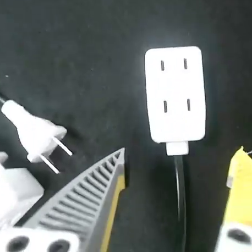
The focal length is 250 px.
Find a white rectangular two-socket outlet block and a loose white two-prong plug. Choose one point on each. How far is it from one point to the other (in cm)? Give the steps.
White rectangular two-socket outlet block: at (175, 95), depth: about 13.0 cm
Loose white two-prong plug: at (34, 136), depth: about 13.5 cm
Difference across the image: about 7.8 cm
Depth difference = 13.5 - 13.0 = 0.5 cm
Straight-line distance = sqrt(difference across the image^2 + depth difference^2) = sqrt(7.8^2 + 0.5^2) = 7.8 cm
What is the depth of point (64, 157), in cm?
14.6
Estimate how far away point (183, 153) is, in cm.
13.7
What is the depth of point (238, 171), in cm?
10.8
